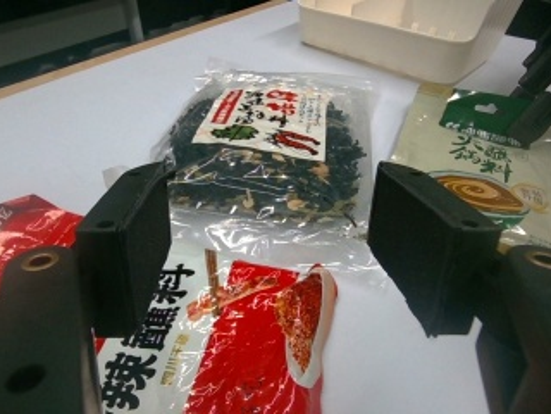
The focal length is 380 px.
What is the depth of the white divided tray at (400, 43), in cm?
43.5
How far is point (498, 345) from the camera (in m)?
0.07
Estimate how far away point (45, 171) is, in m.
0.31
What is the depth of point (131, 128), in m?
0.35
